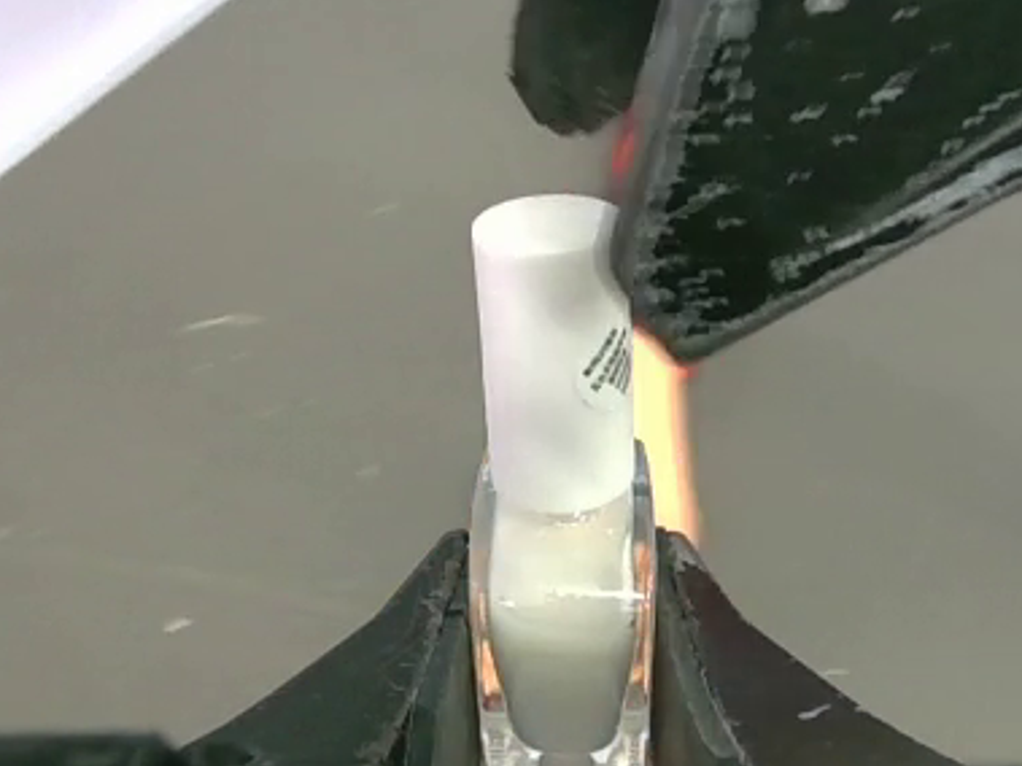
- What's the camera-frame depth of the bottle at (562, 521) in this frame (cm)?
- 11.2 cm
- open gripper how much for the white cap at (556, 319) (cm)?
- 1.4 cm
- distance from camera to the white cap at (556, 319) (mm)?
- 99 mm
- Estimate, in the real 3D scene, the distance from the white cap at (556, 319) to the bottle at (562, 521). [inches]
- 1.0 in
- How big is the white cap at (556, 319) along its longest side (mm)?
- 33 mm
